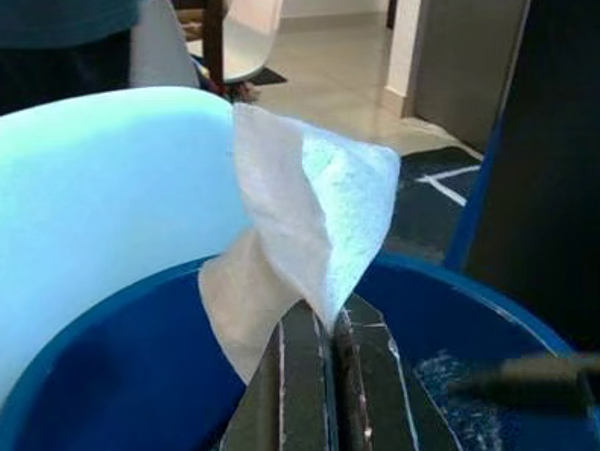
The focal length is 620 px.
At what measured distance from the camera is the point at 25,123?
15.85 inches

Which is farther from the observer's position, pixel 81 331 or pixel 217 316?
pixel 81 331

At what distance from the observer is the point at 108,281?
43.1 cm

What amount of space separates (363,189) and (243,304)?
3.1 cm

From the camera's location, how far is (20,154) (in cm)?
38.8

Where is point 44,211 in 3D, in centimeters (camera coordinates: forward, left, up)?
(39.8, 16.6, 0.9)

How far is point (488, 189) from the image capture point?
2.740 feet

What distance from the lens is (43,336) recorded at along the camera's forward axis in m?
0.392

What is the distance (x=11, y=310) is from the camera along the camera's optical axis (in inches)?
14.81

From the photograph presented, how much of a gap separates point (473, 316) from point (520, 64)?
1.564 ft

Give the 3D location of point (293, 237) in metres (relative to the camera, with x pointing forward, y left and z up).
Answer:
(0.103, 0.001, -0.002)

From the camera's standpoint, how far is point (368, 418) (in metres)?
0.073

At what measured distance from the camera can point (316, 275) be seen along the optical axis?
100 mm

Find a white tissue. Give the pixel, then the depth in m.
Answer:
(301, 230), 0.103 m

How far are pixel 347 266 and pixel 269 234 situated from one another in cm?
1.5
